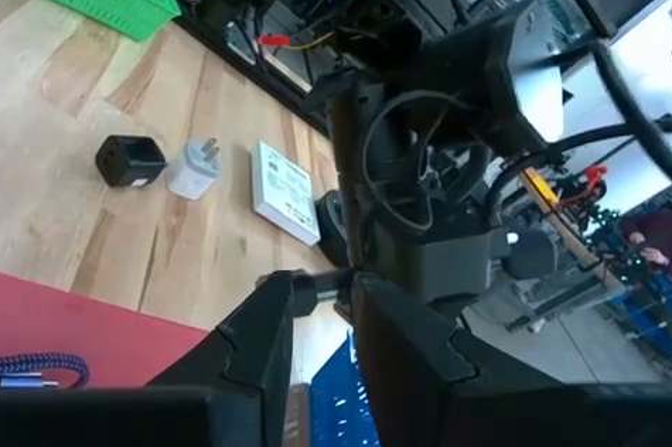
To tow the white plug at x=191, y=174 closer to the centre of the photo, which side of it should the rope be tied to, left or right? Answer: right
In a list sorted by increasing x-coordinate, would an object exactly at the image centre come before or after the white plug? Answer: after
